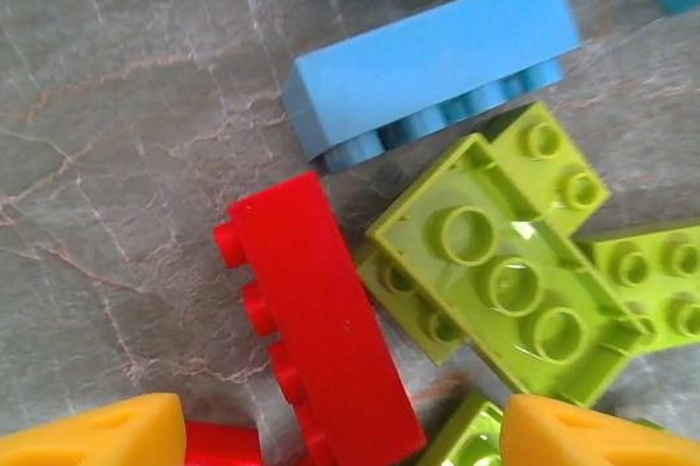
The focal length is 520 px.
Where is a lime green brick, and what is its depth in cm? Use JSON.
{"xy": [690, 273], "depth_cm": 13.5}
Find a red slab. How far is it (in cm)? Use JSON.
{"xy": [331, 357], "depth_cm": 10.6}
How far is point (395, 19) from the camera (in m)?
0.140
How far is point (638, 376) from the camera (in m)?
0.157
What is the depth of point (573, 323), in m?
0.120
